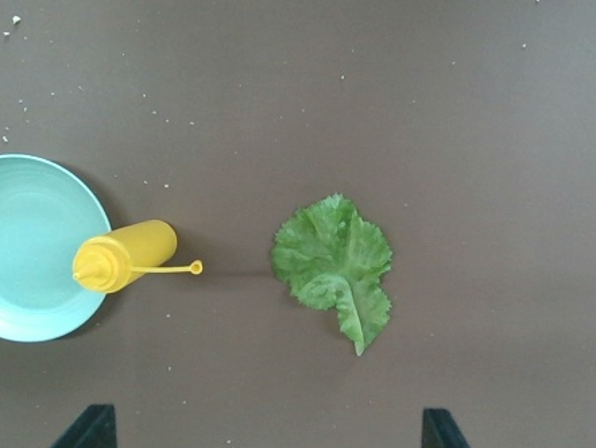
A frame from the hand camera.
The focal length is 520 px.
Input: delta depth the crinkled green lettuce leaf at 336,265 vs the yellow squeeze bottle at 123,255?
Output: 133 mm
Input: What's the depth to the mint-green plate at 2,242?
Output: 567 mm
Input: How far into the scene is the spot at 324,10, counting from the camera?
Output: 527 mm
Input: Compute the norm of the vector from the crinkled green lettuce leaf at 336,265 to the yellow squeeze bottle at 123,255.
Output: 224 mm
Input: Depth to the spot at 364,282, please.
Output: 551 mm
Input: What is the depth value of the spot at 488,269?
Output: 551 mm
